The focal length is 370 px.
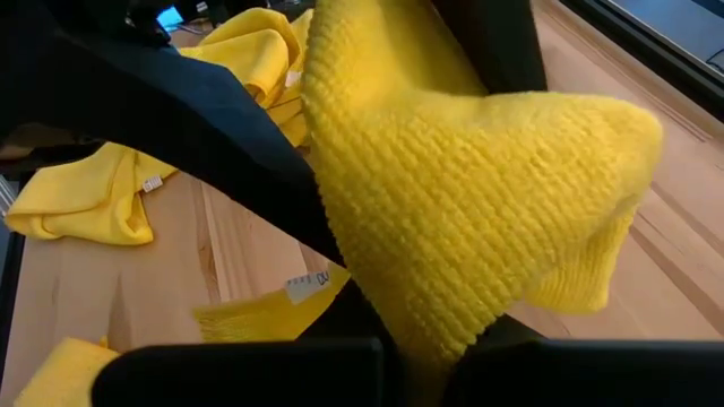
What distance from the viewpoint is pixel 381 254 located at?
0.07 m

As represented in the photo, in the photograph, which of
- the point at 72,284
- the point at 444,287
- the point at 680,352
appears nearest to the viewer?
the point at 680,352

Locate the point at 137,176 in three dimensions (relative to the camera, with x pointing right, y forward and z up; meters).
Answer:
(-0.281, 0.442, 0.034)

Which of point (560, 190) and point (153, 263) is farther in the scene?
point (153, 263)

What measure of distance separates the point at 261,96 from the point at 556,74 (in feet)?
1.04

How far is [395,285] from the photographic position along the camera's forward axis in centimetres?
6.9

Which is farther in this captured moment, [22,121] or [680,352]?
[22,121]

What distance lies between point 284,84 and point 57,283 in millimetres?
334

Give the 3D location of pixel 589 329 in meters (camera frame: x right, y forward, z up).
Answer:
(0.169, 0.278, -0.095)

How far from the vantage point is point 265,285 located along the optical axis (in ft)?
1.15

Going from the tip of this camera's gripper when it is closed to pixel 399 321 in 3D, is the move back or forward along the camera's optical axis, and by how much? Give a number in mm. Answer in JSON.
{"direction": "back", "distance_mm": 40}

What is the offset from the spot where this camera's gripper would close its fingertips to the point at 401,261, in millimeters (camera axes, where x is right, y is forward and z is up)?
(-5, -41, 8)

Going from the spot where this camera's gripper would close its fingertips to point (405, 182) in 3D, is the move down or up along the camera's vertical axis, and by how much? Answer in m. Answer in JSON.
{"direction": "up", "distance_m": 0.022}

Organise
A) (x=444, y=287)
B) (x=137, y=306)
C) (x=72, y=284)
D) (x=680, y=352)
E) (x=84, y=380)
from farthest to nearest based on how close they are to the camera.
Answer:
(x=72, y=284), (x=137, y=306), (x=84, y=380), (x=444, y=287), (x=680, y=352)

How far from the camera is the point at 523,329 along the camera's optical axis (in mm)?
63

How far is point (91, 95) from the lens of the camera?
0.07m

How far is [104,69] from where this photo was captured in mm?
69

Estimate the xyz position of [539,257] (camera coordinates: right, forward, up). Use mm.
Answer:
(31, 66, -10)

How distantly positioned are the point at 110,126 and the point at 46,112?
0.034 feet

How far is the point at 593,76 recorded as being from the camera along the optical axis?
39.4cm

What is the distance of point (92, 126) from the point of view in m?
0.07

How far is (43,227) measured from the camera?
417mm

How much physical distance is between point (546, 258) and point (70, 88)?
0.10 meters

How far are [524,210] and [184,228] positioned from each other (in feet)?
1.34

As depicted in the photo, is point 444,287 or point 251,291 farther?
point 251,291

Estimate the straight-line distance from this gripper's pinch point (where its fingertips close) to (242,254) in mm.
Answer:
299

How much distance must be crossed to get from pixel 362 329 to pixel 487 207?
0.03 metres
